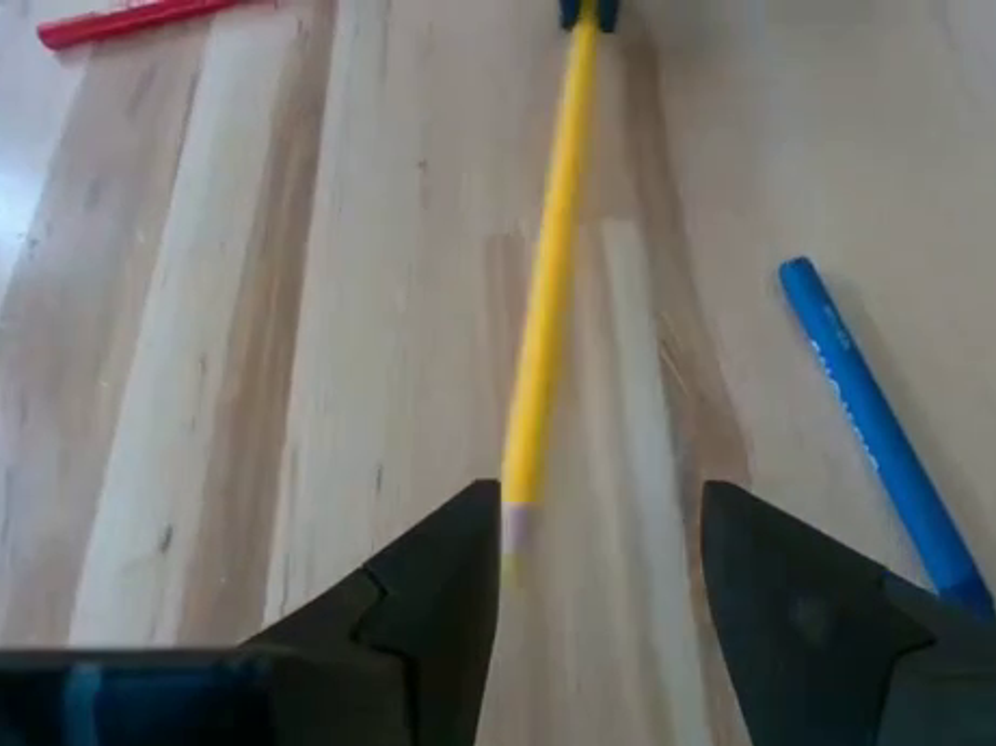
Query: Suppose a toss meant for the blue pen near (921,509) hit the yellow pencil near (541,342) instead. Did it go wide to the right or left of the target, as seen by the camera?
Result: Left.
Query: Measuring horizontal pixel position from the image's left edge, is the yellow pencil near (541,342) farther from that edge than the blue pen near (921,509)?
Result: No.
